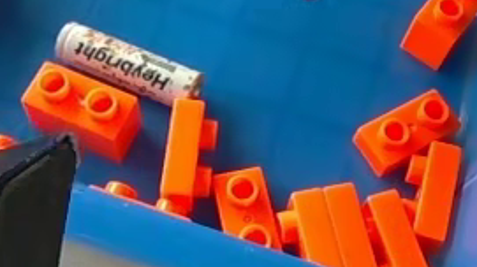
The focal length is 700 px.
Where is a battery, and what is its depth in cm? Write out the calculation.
Pixel: (87, 50)
Edge pixels: (59, 38), (197, 95)
Size in the image = sqrt((197 - 59)^2 + (95 - 38)^2) = 149 px
Physical size: about 4.6 cm
Distance from the camera = focal length * physical size / size in the image = 700 * 4.6 / 149 = 21.6 cm
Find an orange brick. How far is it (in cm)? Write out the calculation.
Pixel: (64, 102)
Edge pixels: (29, 89), (136, 133)
Size in the image = sqrt((136 - 29)^2 + (133 - 89)^2) = 116 px
Physical size: about 3.3 cm
Distance from the camera = focal length * physical size / size in the image = 700 * 3.3 / 116 = 19.9 cm
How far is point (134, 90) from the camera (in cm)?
21.4
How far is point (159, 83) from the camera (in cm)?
21.0
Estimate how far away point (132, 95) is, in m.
0.22
